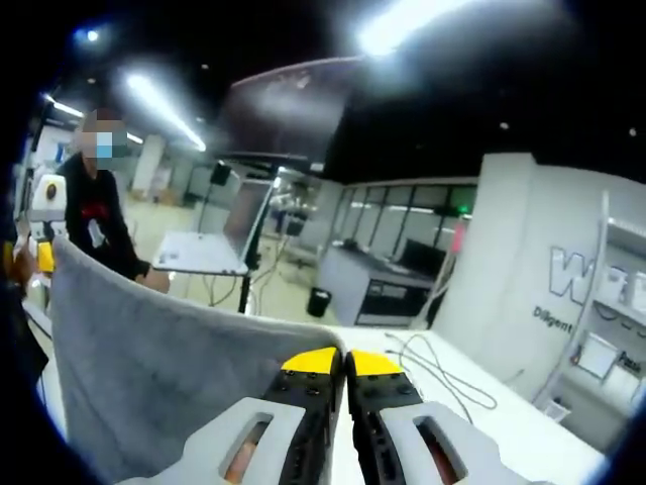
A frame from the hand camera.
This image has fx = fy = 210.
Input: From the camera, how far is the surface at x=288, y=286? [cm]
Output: 310 centimetres
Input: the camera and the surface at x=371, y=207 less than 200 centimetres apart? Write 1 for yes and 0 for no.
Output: 0
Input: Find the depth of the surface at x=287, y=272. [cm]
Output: 365 centimetres
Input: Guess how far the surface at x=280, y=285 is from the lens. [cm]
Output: 305 centimetres
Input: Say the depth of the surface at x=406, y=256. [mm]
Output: 3846 millimetres
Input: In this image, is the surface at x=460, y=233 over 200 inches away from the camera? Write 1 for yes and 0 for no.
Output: 0
